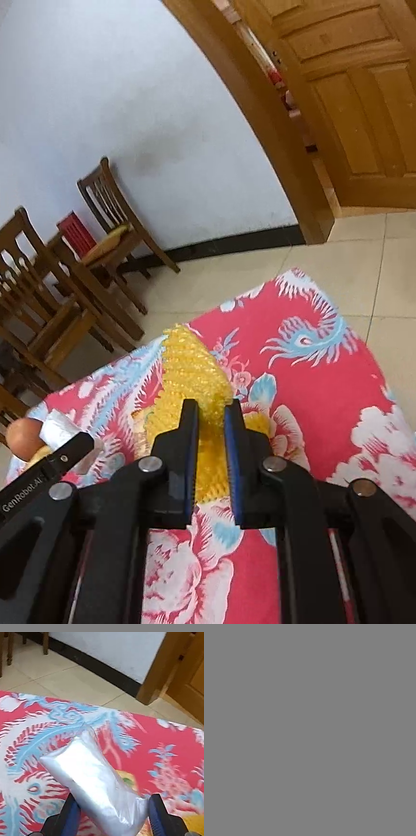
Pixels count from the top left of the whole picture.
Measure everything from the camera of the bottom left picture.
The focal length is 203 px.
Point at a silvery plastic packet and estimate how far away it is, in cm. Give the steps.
Position in the image: (92, 780)
Edge pixels: (66, 746), (139, 831)
Size in pixels = √((139 − 66)² + (831 − 746)²) = 112 px
Physical size ≈ 6.4 cm
Distance = focal length × physical size ÷ size in pixels = 203 × 6.4 ÷ 112 = 11.6 cm
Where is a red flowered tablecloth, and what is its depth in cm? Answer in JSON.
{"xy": [13, 792], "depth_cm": 18.3}
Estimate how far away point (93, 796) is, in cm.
10.6
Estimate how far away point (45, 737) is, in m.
0.247
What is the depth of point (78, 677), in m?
1.470
